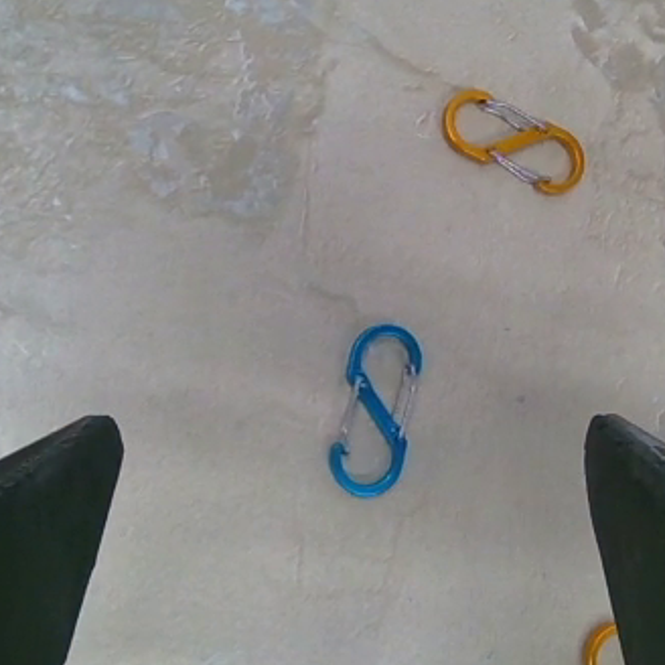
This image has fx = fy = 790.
1. can you tell me if the orange S-shaped clip at pixel (530, 130) is down or up from the blue clip at pixel (390, 424) in the picture?
A) down B) up
B
2. To bring the orange S-shaped clip at pixel (530, 130) to the blue clip at pixel (390, 424), should the robot move it toward the left or the right side of the image?
A) left B) right
A
